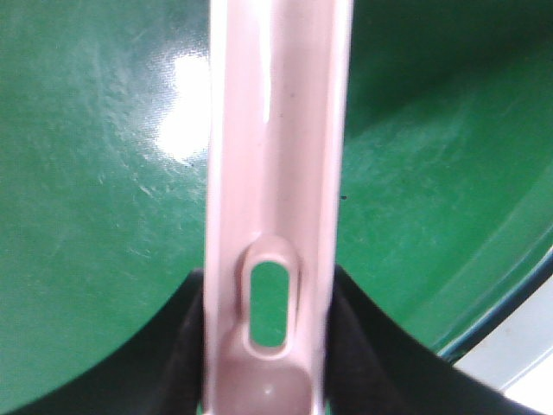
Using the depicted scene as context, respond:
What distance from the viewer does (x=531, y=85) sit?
173 mm

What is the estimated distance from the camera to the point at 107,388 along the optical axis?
0.066 m

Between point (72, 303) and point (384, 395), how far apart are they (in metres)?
0.247

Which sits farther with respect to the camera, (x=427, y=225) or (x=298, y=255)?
(x=427, y=225)

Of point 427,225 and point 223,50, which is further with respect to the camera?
point 427,225

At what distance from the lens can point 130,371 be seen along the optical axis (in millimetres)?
70

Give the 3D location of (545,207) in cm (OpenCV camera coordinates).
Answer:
(13.1, 0.8, 19.9)

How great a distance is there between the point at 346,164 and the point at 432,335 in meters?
0.123

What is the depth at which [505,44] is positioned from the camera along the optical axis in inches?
6.58

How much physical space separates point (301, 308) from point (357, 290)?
1.6 cm

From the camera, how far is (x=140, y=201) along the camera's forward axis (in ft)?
0.728

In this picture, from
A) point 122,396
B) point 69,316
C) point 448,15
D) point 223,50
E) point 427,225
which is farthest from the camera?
point 69,316

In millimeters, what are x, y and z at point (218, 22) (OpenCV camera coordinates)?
(-11, -40, 102)

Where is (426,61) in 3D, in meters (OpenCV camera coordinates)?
(0.066, -0.052, 0.174)

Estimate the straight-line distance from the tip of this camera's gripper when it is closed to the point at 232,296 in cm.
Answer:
1.0

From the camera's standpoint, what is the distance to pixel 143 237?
233 mm

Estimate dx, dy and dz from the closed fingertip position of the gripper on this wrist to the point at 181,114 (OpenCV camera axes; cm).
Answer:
(-3.9, -6.5, 7.5)

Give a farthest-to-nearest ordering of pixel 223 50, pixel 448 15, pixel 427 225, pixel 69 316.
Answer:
pixel 69 316
pixel 427 225
pixel 448 15
pixel 223 50

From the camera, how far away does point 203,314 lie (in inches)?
3.93

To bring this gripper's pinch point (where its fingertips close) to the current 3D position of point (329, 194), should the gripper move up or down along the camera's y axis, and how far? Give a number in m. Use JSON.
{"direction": "up", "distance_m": 0.029}

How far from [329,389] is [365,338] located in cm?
2.8

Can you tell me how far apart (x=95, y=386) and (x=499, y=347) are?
0.224 m

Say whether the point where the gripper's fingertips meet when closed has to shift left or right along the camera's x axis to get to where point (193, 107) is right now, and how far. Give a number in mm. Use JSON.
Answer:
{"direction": "left", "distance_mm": 33}

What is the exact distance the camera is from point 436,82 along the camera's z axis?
17.7 centimetres

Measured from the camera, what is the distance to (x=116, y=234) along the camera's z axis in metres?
0.234

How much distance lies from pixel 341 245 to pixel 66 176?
147mm

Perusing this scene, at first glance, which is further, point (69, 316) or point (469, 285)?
point (69, 316)
